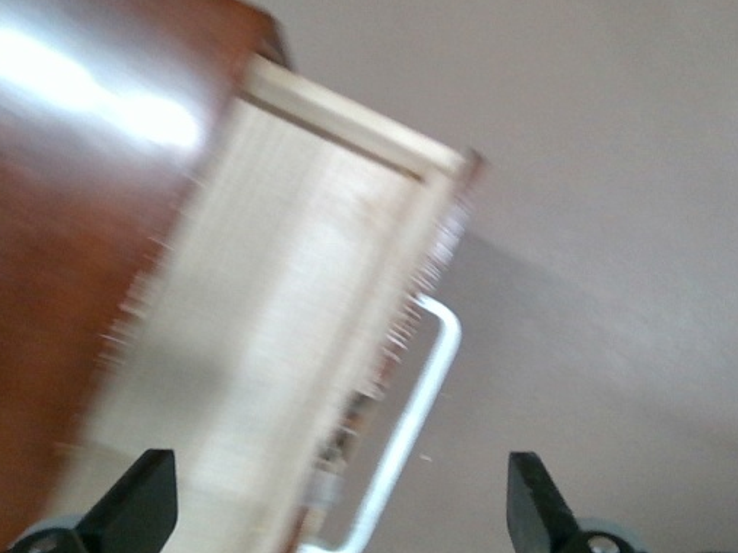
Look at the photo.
Prompt: How far away from the viewer does pixel column 187, row 143 sit, in centimetres?
Response: 26.8 centimetres

Prompt: Pixel column 697, row 300 — depth, in centimetres?
Response: 48.7 centimetres

Prompt: how far pixel column 221, row 456 from pixel column 187, row 143
(in centimetres)
Response: 19.3 centimetres

